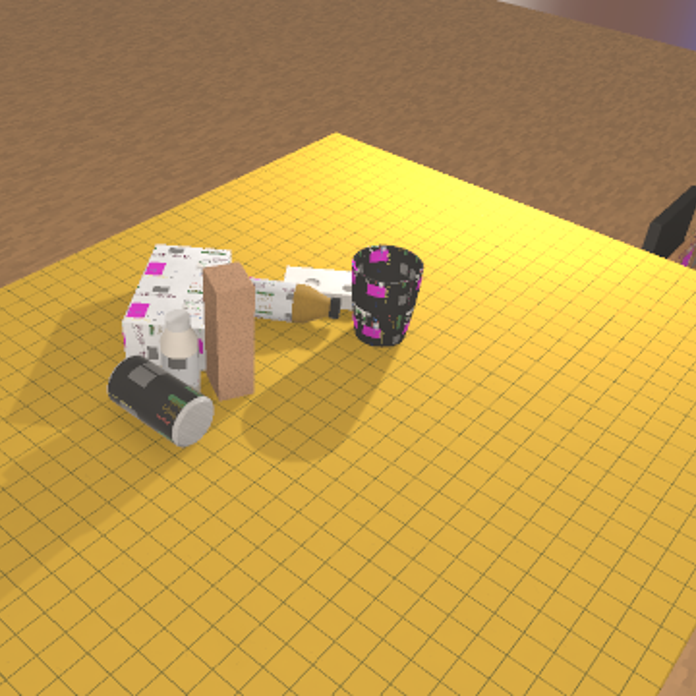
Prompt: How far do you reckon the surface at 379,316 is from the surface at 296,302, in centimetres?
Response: 12

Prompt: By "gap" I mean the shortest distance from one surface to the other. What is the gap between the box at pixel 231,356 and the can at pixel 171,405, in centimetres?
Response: 4

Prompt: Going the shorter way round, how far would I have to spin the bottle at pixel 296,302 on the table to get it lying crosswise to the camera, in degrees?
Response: 7

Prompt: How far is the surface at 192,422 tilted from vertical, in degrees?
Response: 1

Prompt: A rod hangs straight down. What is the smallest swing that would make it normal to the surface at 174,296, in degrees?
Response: 0

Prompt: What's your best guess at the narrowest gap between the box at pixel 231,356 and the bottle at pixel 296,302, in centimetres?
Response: 10

